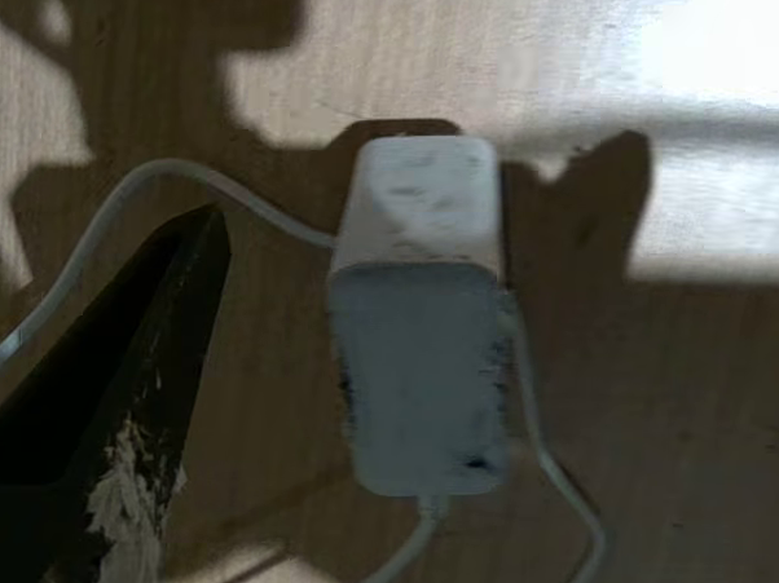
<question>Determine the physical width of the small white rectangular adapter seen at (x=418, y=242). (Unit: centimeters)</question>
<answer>That'd be about 2.7 cm.</answer>
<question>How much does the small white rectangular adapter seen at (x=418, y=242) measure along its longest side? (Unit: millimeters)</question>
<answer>Around 68 mm long.</answer>
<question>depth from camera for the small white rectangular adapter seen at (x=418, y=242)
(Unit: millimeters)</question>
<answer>I'd say 136 mm.</answer>
